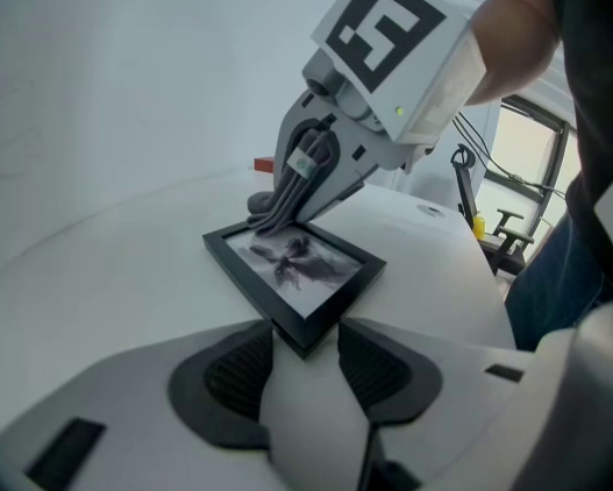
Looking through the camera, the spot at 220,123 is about 14 in away.
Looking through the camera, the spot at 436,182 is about 55 in away.
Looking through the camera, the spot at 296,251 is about 7 in away.
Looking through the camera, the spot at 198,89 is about 11 in away.
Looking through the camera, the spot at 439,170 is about 52 in away.
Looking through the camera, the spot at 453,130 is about 44 in away.
